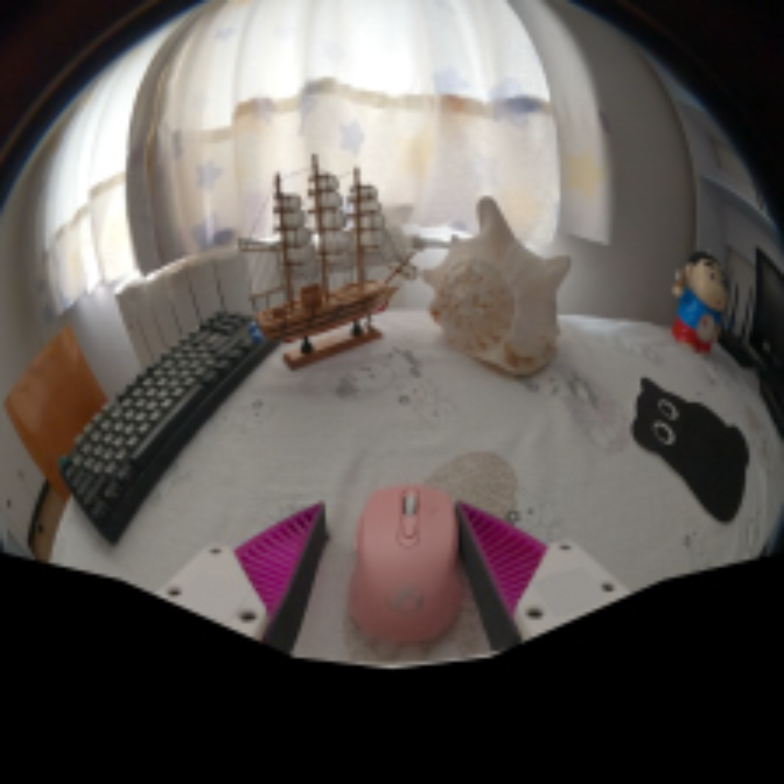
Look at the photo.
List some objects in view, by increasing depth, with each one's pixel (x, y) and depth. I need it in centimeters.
wooden model ship: [323, 281], 32.3 cm
large white seashell: [495, 299], 32.5 cm
white radiator: [159, 309], 62.4 cm

